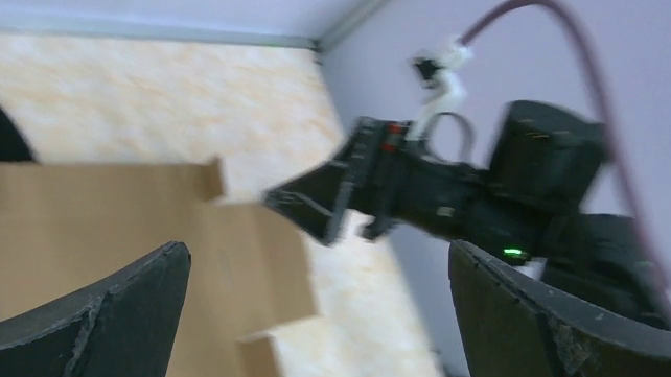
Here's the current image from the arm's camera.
- Check whether the cardboard @ [76, 217] lies right of the TCP. (Y/N)
- N
- After a 0.5 meters push forward along its pointing axis, is the end effector still shy of the cardboard @ [76, 217]? (Y/N)
- N
